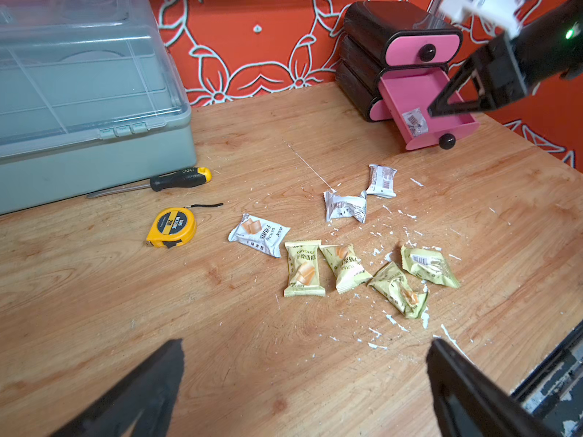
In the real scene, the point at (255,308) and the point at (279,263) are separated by 7 centimetres, point to point.
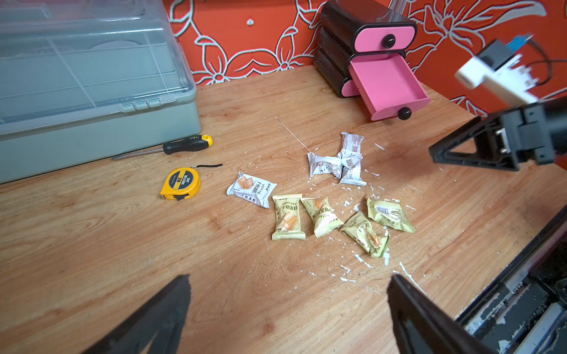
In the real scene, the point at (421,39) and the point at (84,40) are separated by 95 centimetres, point to point.
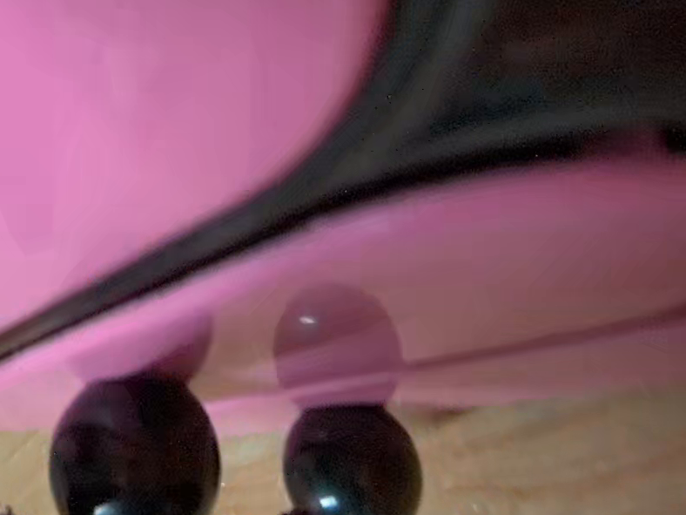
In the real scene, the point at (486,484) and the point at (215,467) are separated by 9 centimetres, point to point.
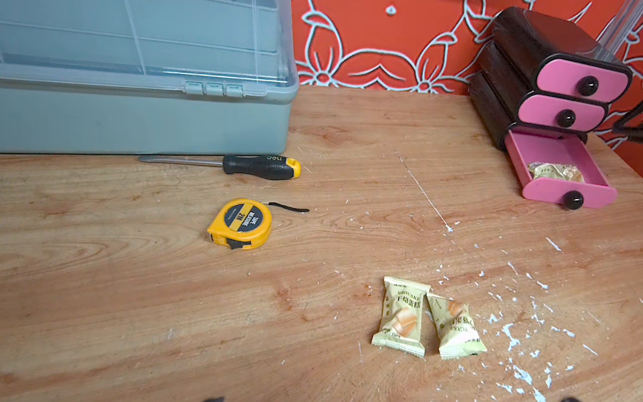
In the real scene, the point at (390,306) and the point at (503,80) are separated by 49 centimetres, point to point.
